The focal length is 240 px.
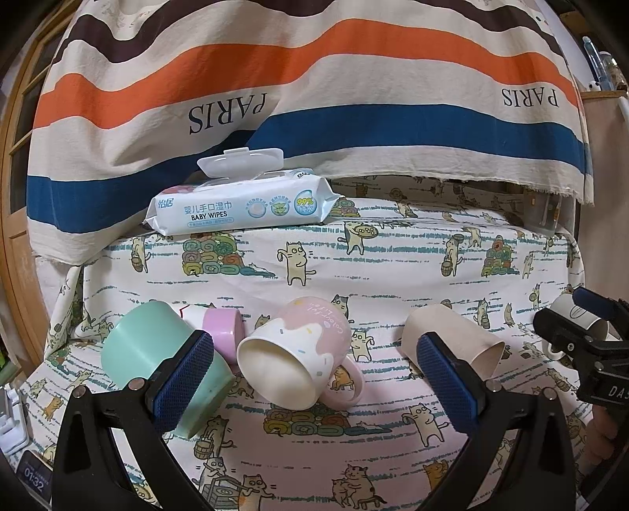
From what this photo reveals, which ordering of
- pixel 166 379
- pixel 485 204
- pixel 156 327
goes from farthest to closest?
pixel 485 204 > pixel 156 327 > pixel 166 379

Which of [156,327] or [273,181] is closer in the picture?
[156,327]

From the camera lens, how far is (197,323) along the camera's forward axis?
0.753ft

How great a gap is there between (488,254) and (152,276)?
456 millimetres

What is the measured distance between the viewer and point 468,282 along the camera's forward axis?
11.57 inches

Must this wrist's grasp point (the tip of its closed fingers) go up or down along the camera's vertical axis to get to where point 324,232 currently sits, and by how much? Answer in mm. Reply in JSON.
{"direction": "up", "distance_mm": 67}

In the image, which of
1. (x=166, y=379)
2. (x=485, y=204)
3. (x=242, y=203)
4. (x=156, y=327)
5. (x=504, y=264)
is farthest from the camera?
(x=485, y=204)

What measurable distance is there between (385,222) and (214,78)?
0.893 feet

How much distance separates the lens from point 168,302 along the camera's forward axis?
0.270m

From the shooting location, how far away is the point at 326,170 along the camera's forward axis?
334 mm

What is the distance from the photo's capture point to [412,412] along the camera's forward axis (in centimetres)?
18.3

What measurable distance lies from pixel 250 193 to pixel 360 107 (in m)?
0.194

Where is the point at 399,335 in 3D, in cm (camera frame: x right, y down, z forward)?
(11.6, 9.9, 30.3)

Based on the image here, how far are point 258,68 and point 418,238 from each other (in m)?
0.303

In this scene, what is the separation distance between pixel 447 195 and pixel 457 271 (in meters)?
0.214

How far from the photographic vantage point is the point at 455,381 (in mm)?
69

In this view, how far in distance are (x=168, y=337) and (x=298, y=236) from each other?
0.542ft

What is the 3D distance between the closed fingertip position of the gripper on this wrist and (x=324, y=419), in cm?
12.0

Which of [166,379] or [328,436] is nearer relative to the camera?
[166,379]

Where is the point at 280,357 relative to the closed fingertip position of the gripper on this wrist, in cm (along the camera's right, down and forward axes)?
(-3.0, 5.1, 7.6)

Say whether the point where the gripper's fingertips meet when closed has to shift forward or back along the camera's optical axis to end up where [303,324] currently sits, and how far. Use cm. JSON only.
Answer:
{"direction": "forward", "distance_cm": 6.8}

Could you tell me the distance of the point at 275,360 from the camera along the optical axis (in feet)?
0.691

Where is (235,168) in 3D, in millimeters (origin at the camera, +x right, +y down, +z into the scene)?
(-96, -115, 270)

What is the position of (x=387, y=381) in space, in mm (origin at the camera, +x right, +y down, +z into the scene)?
(79, 128, 229)

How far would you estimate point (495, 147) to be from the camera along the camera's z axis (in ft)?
0.906

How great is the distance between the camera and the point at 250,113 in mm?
278
